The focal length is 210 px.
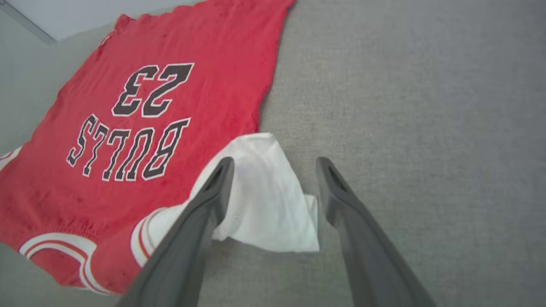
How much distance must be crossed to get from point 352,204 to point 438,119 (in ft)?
0.471

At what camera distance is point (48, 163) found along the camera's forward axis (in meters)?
0.249

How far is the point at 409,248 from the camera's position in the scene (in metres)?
0.137

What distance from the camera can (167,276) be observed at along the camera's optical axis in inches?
2.21

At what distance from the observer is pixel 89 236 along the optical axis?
194 millimetres

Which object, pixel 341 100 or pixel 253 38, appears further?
pixel 253 38

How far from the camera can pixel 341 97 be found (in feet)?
0.621

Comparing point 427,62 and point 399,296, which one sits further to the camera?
point 427,62

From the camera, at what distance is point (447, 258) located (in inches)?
5.13

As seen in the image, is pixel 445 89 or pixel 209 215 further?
pixel 445 89

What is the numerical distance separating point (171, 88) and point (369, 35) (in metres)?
0.229

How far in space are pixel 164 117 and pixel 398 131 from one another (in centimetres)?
23.0

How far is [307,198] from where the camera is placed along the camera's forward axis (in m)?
0.153

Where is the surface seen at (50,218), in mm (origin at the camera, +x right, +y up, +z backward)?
(-239, -73, -213)

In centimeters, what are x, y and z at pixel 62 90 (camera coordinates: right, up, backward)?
(-32.9, 9.6, -31.3)

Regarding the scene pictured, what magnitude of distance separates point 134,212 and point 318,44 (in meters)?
0.252

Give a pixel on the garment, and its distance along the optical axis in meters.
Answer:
[50, 187], 0.233 meters

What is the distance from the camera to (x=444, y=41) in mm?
196
